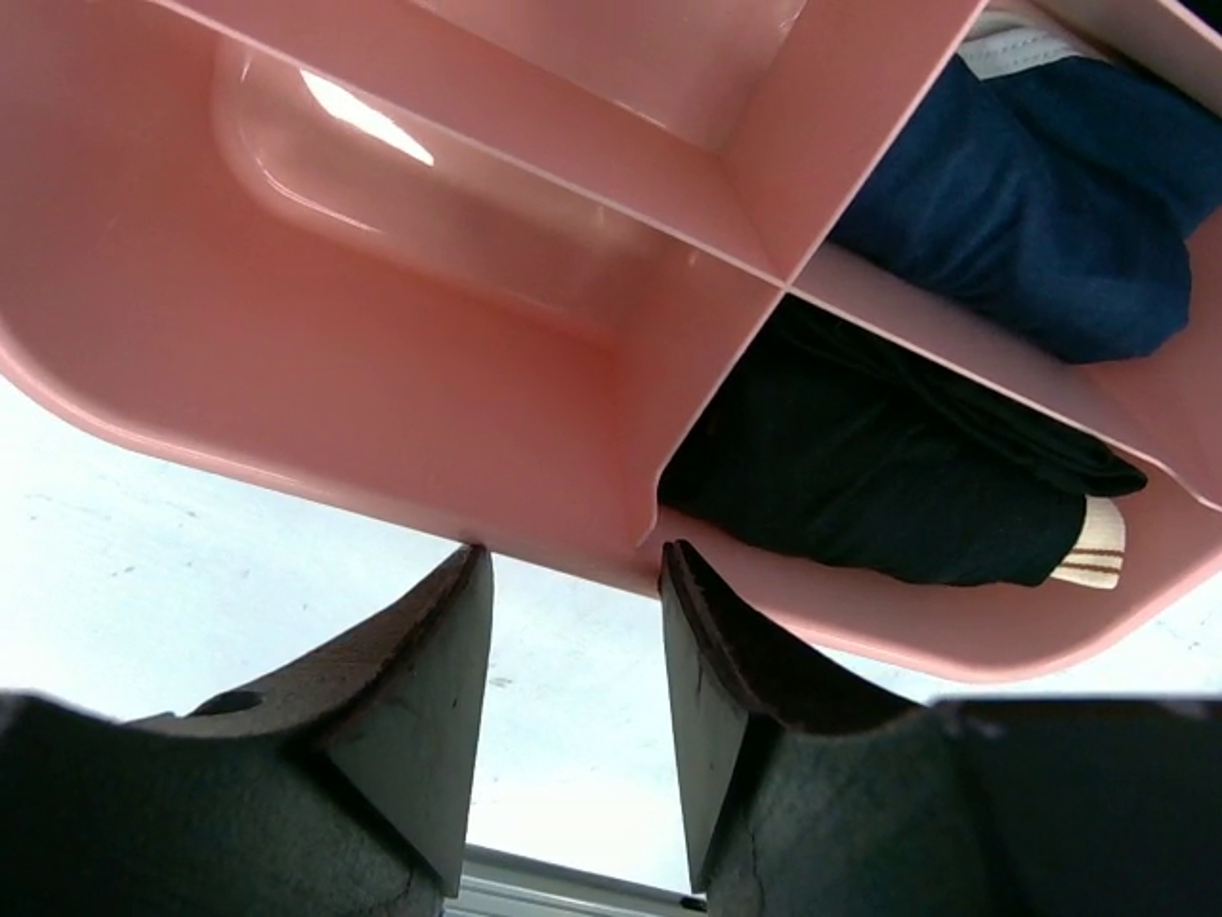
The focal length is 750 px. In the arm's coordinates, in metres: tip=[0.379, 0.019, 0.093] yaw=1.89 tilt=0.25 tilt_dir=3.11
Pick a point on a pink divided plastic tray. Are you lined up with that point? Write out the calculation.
Pink divided plastic tray: at (422, 266)
Going straight down, the gripper lands at: (569, 351)
Gap right in the picture ≈ -0.034 m
Gap up in the picture ≈ 0.035 m
Picture right, in the arm's axes = (cos(yaw), sin(yaw)) = (cos(1.89), sin(1.89)) = (-0.314, 0.949)
Picture up, in the arm's axes = (-sin(yaw), cos(yaw)) = (-0.949, -0.314)
Move = gap right × picture right + gap up × picture up = -0.034 × (-0.314, 0.949) + 0.035 × (-0.949, -0.314) = (-0.023, -0.043) m
Goal = tip + move = (0.379, 0.019) + (-0.023, -0.043) = (0.356, -0.024) m
Distance to move = √((-0.023)² + (-0.043)²) = 0.049 m
Lined up (within 0.02 m)? 0.049 ≥ 0.02, so no
